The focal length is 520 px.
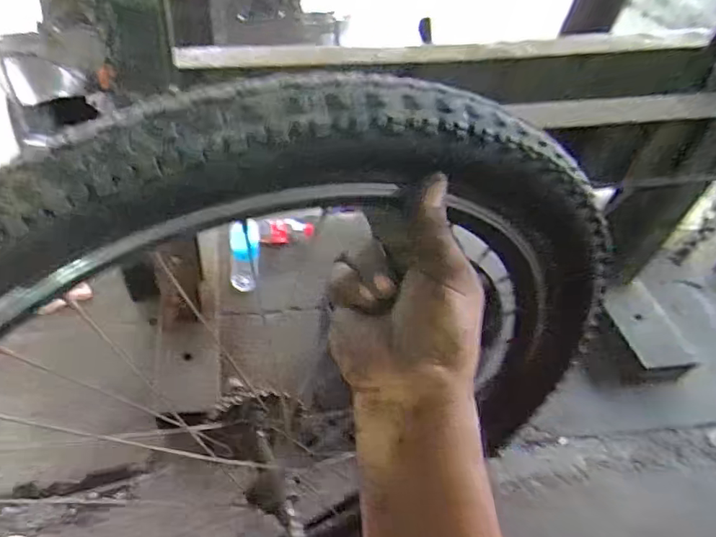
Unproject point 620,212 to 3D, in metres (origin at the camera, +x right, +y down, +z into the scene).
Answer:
(0.545, -0.109, 1.230)

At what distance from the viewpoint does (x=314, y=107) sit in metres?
0.241

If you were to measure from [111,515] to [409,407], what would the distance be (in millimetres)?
788

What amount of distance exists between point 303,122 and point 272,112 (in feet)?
0.048

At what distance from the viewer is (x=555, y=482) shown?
1.023m

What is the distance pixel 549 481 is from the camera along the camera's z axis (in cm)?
102.7

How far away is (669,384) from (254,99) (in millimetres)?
1141

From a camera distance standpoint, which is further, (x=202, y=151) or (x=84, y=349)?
(x=84, y=349)

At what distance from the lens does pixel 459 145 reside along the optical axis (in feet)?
0.953

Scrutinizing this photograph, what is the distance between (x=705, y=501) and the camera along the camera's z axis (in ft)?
3.331

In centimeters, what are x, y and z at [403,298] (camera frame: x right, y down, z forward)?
(2.4, 1.8, 30.5)

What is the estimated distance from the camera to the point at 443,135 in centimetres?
27.8

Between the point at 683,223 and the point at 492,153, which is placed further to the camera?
the point at 683,223

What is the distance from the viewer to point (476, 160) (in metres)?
0.305

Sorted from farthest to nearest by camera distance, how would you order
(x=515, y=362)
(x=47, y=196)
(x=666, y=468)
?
(x=666, y=468), (x=515, y=362), (x=47, y=196)

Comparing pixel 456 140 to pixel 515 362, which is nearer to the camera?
pixel 456 140

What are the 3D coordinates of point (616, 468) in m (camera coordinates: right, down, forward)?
(0.486, 0.390, 1.050)

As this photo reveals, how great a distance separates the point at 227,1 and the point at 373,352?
7.459 feet

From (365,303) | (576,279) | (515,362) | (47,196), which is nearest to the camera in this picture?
(47,196)

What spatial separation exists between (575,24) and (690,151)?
0.764 m

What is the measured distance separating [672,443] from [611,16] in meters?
1.087

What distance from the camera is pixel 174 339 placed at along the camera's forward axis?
3.290 ft

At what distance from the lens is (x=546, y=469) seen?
1.039 metres
